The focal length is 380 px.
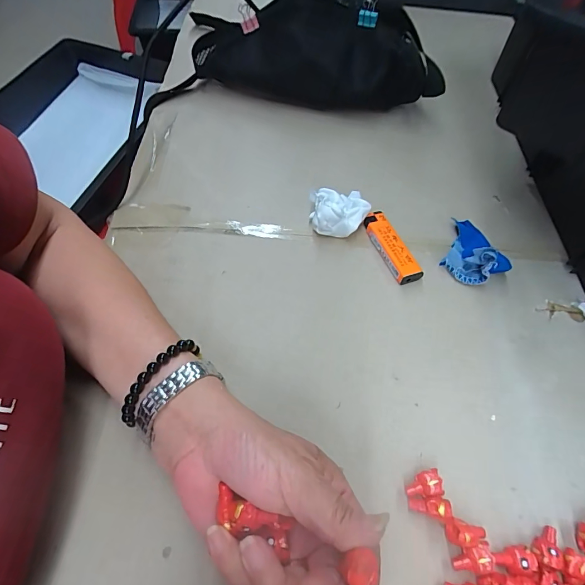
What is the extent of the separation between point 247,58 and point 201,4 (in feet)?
0.551

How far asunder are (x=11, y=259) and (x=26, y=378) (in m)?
0.095

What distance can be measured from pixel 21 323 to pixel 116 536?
15.0 centimetres

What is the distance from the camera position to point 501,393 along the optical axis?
0.997ft

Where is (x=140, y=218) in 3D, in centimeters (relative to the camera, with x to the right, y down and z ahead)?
(-15.0, -7.3, 37.0)

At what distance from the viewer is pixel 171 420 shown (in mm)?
227

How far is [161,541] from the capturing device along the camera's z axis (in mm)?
242

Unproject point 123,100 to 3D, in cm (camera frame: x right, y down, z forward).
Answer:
(-38.0, -43.2, 84.3)

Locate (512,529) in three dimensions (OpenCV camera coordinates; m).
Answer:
(0.152, 0.163, 0.259)

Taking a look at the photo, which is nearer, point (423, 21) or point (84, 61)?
point (423, 21)

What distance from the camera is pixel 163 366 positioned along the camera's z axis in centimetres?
24.5

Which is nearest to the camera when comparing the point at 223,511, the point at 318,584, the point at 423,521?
the point at 318,584

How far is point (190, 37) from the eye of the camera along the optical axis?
0.538 metres

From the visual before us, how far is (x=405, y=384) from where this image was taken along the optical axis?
0.975 ft

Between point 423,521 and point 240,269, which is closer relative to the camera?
point 423,521

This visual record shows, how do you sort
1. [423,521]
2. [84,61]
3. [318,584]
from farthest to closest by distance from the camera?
[84,61] → [423,521] → [318,584]

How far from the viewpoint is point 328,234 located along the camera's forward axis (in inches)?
14.17

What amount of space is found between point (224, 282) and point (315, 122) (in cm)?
25.8

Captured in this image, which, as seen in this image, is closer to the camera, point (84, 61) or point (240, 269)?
point (240, 269)

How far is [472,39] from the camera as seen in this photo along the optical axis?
64.6cm

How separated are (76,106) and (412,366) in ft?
3.162

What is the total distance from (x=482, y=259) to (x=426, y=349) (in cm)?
9.6

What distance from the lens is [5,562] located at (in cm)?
19.2
